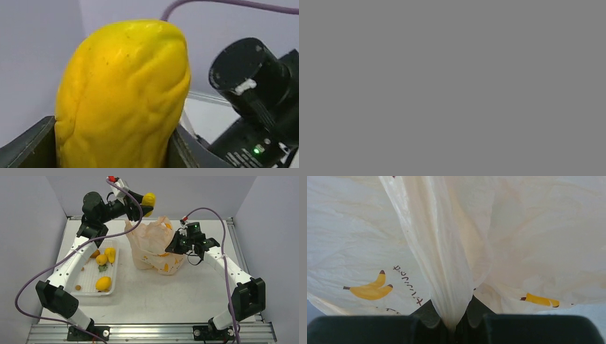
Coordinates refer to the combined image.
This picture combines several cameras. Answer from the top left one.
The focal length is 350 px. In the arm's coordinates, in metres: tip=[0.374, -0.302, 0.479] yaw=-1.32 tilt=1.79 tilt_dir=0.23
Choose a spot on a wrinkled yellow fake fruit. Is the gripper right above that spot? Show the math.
Wrinkled yellow fake fruit: at (117, 137)
Where the gripper would land: (111, 127)
Error right in the picture ≈ 0.006 m
Error up in the picture ≈ -0.026 m
Picture right, in the arm's axes = (cos(yaw), sin(yaw)) = (cos(-1.32), sin(-1.32)) = (0.248, -0.969)
Picture up, in the arm's axes = (-sin(yaw), cos(yaw)) = (0.969, 0.248)
Move = error right × picture right + error up × picture up = 0.006 × (0.248, -0.969) + (-0.026) × (0.969, 0.248) = (-0.024, -0.012) m
Goal = tip + move = (0.374, -0.302) + (-0.024, -0.012) = (0.350, -0.314) m
Length of the move = √((-0.024)² + (-0.012)²) = 0.027 m
Lined up (within 0.02 m)? 0.027 ≥ 0.02, so no
